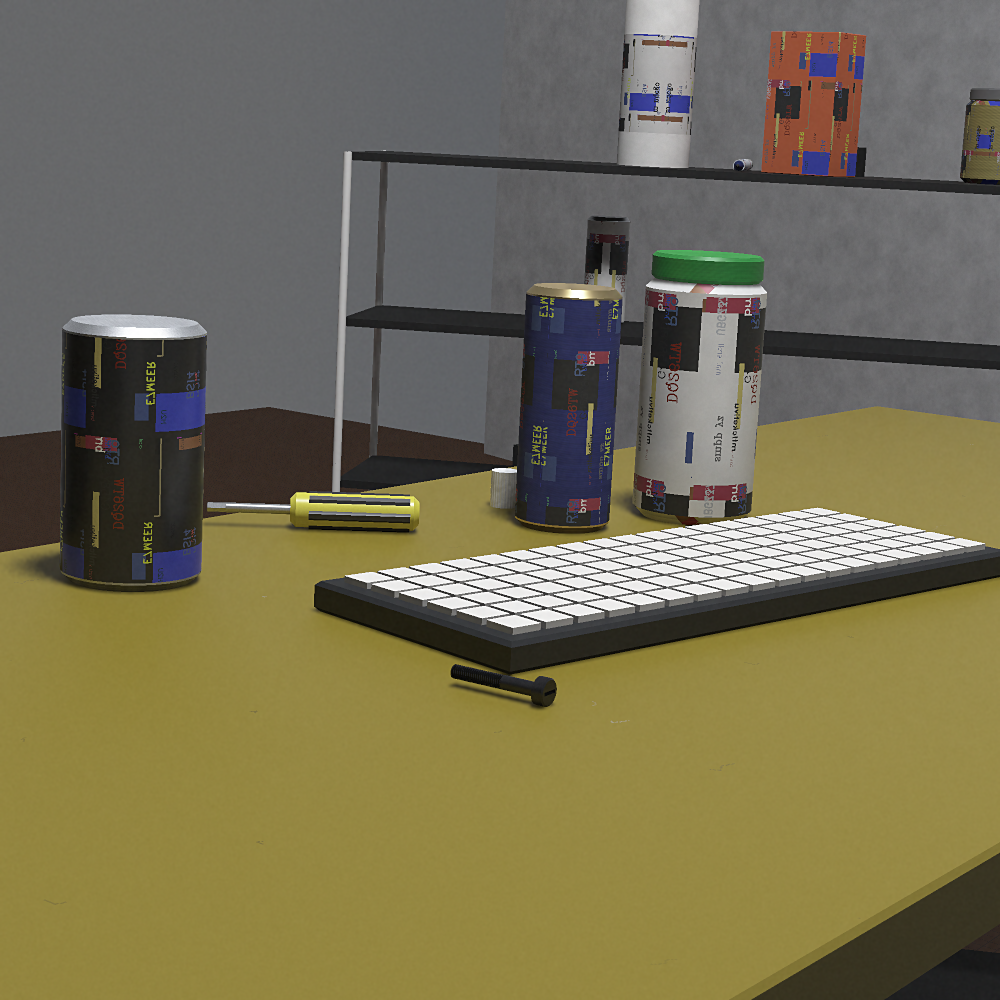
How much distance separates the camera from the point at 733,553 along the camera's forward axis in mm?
1012

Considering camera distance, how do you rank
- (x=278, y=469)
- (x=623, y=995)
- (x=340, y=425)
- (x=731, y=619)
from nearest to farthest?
(x=623, y=995)
(x=731, y=619)
(x=340, y=425)
(x=278, y=469)

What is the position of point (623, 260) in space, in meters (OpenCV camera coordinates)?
(0.154, -0.298, 2.543)

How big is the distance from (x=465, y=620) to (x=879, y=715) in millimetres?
177

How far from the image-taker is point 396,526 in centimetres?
110.2

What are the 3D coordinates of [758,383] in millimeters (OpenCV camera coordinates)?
(148, -67, 1170)

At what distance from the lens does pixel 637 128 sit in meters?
2.454

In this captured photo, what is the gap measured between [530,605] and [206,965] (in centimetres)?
36.5

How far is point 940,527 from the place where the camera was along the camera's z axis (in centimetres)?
120.1

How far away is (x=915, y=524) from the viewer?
1206 millimetres

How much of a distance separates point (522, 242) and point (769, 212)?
1115 millimetres

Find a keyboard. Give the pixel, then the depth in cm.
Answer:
[652,586], 93.0 cm

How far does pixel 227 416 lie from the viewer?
23.266ft

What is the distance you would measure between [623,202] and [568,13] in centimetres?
62.2

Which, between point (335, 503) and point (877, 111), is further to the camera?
point (877, 111)

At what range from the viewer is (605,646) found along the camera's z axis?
34.15 inches

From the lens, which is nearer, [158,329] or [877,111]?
[158,329]

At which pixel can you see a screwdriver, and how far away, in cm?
[339, 511], 109.6 cm

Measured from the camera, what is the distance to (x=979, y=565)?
1.052 meters
